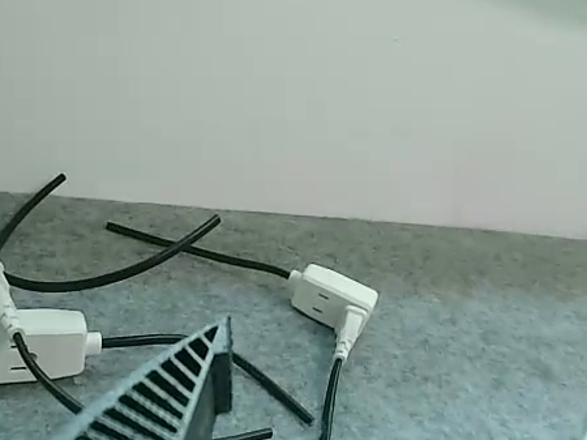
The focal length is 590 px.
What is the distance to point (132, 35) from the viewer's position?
12.19 inches

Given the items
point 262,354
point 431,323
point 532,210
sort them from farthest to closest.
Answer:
point 532,210
point 431,323
point 262,354

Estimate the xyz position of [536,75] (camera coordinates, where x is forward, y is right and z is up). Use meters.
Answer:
(0.397, 0.157, 0.094)

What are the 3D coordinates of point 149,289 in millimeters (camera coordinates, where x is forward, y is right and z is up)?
(273, -68, -32)

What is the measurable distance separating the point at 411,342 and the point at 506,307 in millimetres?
81

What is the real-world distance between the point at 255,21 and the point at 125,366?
0.20 m

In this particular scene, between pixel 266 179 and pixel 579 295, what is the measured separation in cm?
20.9

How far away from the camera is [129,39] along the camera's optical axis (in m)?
0.31

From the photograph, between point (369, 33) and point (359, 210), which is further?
point (359, 210)

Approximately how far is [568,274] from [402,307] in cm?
14.4

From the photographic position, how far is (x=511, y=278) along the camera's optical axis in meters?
0.37

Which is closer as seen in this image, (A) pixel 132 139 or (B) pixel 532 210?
(A) pixel 132 139

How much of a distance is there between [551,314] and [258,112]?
0.21m

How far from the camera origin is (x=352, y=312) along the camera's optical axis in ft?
0.91

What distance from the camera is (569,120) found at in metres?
0.42

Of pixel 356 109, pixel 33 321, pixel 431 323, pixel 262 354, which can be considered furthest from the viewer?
pixel 356 109

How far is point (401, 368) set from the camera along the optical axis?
0.28 metres

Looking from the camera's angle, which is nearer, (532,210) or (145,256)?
(145,256)

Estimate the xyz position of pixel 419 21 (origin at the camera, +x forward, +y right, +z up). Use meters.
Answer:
(0.354, 0.073, 0.115)

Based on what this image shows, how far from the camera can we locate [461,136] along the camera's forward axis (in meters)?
0.41

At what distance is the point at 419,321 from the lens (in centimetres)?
31.1

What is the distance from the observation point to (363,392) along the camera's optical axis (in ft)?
0.85
